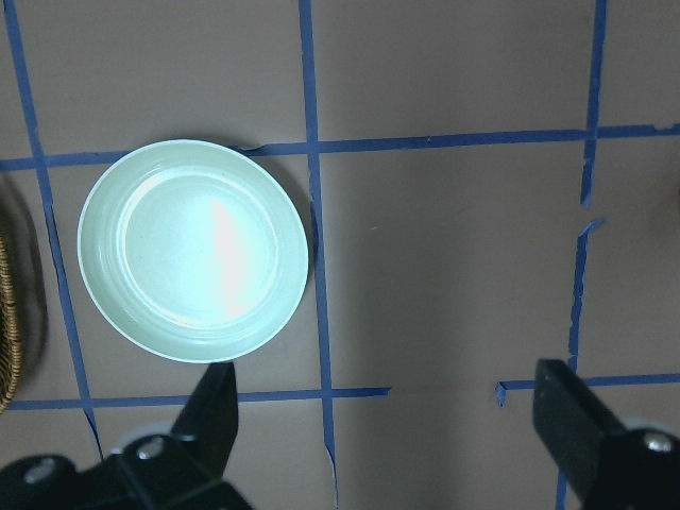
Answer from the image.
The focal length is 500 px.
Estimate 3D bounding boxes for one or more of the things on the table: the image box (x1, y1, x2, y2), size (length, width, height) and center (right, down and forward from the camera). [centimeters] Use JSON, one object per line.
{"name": "light green plate", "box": [78, 140, 308, 362], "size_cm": [19.2, 19.2, 2.1], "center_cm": [-12.7, -0.1, 44.2]}

